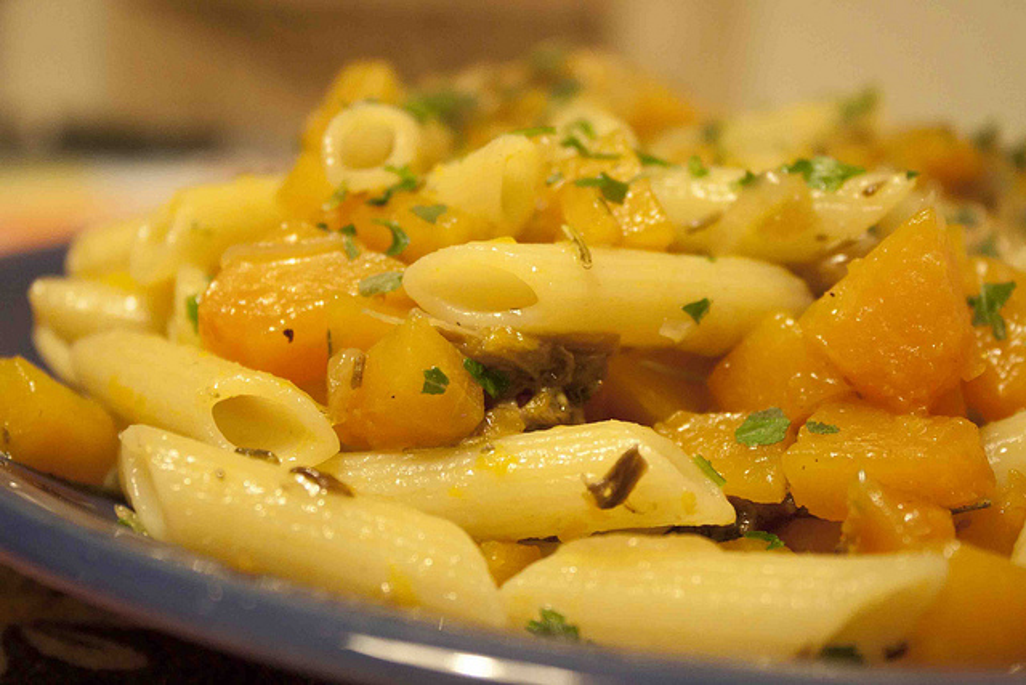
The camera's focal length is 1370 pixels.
Q1. Looking at this photo, is the roasted squash piece @ 885,458 farther from the camera than the parsley garnish @ 824,172? (Y/N)
A1. N

Q2. Which sits further from the lens, the spot at pixel 24,260 or the orange squash cube @ 898,320?
A2. the spot at pixel 24,260

Q3. Can you tell how far the white pasta @ 725,595 is from the camera? (Unit: centimetres) No need to be exact. Say it as you would aloud.
A3. fifteen centimetres

Q4. Please tell me whether the spot at pixel 5,312 or the spot at pixel 836,241 is farther from the camera.
A4. the spot at pixel 5,312

Q5. Estimate depth: the diced pumpkin @ 295,312. (Unit: centimetres) No need to be exact. Say it as you would aloud.
A5. eighteen centimetres

Q6. Depth reading at the spot at pixel 954,310? (Unit: centimetres) No need to be exact. Say it as you would aloud.
A6. seventeen centimetres

